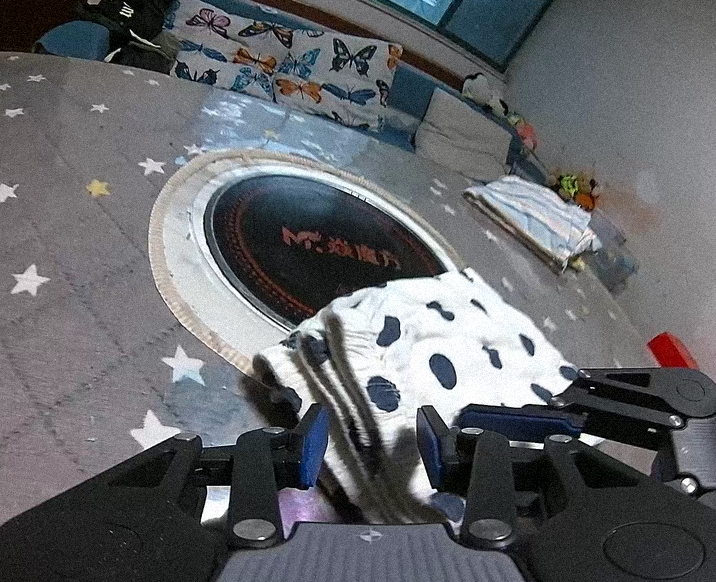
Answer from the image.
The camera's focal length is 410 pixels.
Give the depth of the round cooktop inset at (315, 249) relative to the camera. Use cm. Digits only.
32.7
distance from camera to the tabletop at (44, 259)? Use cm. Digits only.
18.7
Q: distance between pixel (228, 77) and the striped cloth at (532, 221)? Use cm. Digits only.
143.3
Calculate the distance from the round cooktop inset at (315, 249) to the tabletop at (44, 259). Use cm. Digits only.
20.6
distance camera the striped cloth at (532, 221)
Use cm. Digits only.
60.3
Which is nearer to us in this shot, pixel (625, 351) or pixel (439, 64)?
pixel (625, 351)
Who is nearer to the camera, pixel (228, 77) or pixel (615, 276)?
pixel (228, 77)
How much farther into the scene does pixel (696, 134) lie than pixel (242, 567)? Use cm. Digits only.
141.6
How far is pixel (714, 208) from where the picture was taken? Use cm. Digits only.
138.2
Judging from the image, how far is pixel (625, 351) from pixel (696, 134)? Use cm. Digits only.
193.2
